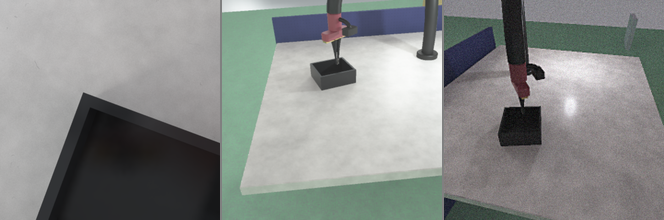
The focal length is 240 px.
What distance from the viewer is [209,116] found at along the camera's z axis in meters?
0.18

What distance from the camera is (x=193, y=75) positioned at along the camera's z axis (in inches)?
7.31

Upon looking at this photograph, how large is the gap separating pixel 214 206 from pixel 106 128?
0.10 meters

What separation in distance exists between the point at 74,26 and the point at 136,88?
0.231 ft

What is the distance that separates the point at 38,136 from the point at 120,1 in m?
0.13

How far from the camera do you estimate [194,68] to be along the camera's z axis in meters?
0.19

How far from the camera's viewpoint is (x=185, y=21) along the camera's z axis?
0.19 metres

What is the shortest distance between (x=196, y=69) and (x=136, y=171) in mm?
93

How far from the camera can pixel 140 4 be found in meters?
0.19

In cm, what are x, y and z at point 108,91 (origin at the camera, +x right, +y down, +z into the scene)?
(-0.1, -1.5, 18.8)

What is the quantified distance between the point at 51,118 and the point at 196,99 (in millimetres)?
117

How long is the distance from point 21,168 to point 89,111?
92 mm

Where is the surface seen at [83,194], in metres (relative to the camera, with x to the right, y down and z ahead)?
(-0.021, 0.066, 0.185)

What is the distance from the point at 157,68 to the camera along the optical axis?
187 mm

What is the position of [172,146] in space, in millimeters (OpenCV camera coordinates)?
(49, 28, 183)

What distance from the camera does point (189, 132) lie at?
0.13m

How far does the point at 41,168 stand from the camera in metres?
0.19

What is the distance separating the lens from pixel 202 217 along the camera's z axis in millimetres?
182
